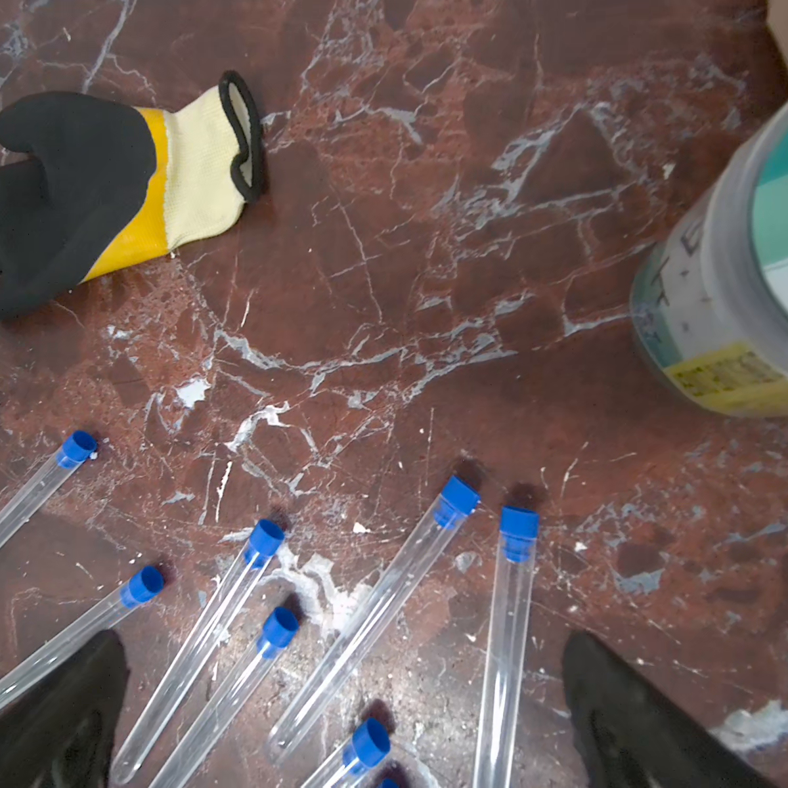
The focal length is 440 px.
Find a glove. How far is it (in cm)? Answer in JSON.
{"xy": [133, 182], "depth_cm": 25.5}
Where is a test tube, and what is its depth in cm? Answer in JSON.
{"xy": [457, 499], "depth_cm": 19.6}
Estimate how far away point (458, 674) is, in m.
0.204
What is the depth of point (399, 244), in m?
0.226
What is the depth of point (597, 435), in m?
0.194
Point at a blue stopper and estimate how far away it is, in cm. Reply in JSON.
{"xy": [146, 581], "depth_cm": 24.3}
